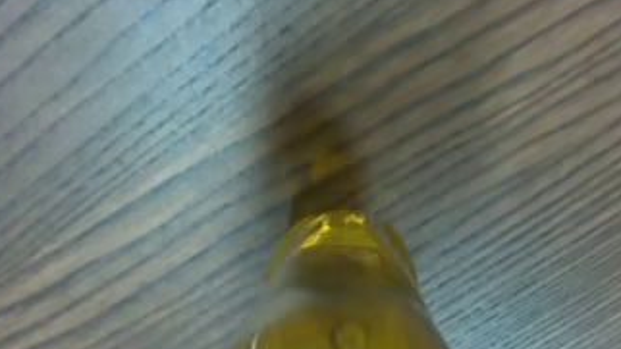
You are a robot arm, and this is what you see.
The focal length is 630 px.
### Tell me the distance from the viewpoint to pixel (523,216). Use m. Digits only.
0.225

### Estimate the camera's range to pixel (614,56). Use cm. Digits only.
21.2

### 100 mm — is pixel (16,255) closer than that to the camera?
No.

